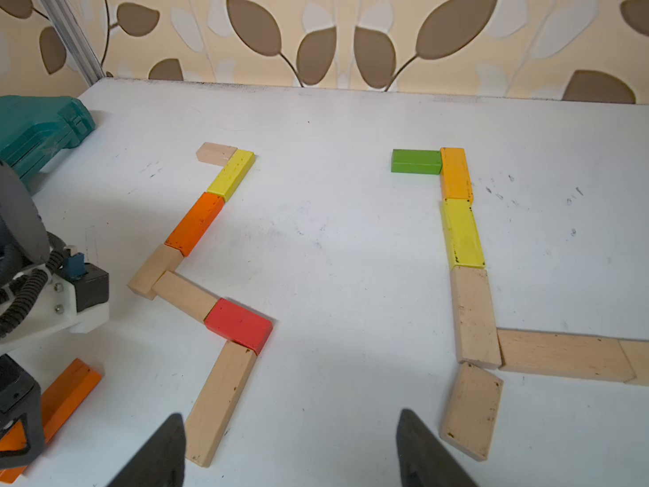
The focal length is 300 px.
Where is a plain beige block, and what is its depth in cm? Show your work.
Location: (212, 409)
Edges: (199, 395), (233, 411)
Size in the image = sqrt((233 - 199)**2 + (411 - 395)**2) = 38 px
Physical size ~ 3.2 cm
Depth = focal length * physical size / size in the image = 300 * 3.2 / 38 = 25.3 cm
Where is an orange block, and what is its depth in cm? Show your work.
Location: (189, 231)
Edges: (176, 249), (215, 194)
Size in the image = sqrt((215 - 176)**2 + (249 - 194)**2) = 67 px
Physical size ~ 9.1 cm
Depth = focal length * physical size / size in the image = 300 * 9.1 / 67 = 40.7 cm
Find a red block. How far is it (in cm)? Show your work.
Location: (230, 320)
Edges: (211, 310), (267, 339)
Size in the image = sqrt((267 - 211)**2 + (339 - 310)**2) = 63 px
Physical size ~ 6.4 cm
Depth = focal length * physical size / size in the image = 300 * 6.4 / 63 = 30.5 cm
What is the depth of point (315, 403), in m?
0.26
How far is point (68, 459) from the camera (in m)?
0.25
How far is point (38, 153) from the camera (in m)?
0.48
